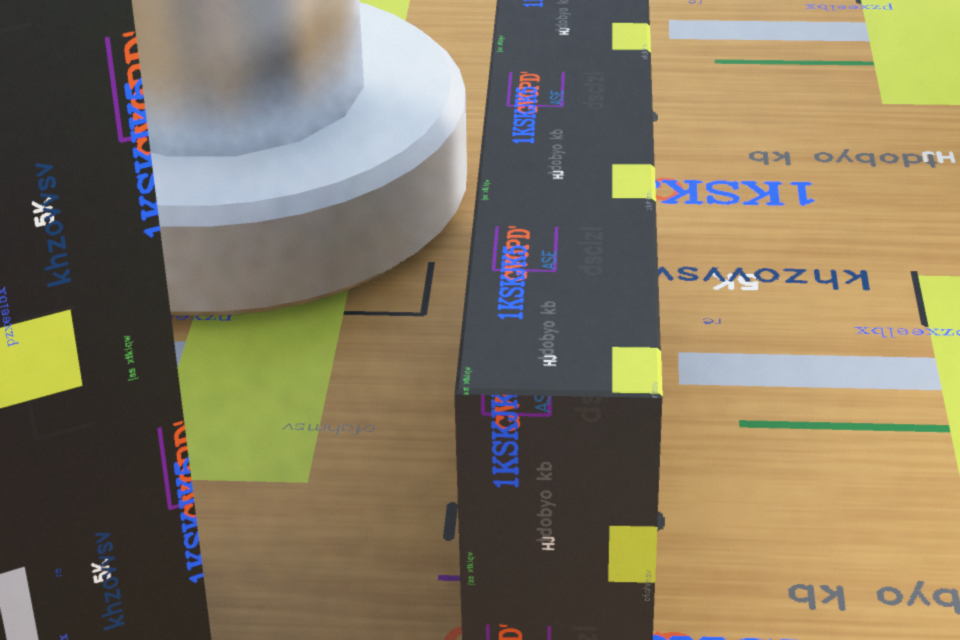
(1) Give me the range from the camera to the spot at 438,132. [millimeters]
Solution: 573 mm
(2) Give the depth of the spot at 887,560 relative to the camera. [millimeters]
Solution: 470 mm
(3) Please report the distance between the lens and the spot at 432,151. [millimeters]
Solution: 568 mm
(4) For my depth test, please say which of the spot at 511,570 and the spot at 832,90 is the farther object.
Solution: The spot at 832,90
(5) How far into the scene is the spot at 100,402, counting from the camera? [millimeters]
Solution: 367 mm
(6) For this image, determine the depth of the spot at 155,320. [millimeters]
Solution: 363 mm
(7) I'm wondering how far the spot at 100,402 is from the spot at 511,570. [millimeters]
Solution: 85 mm
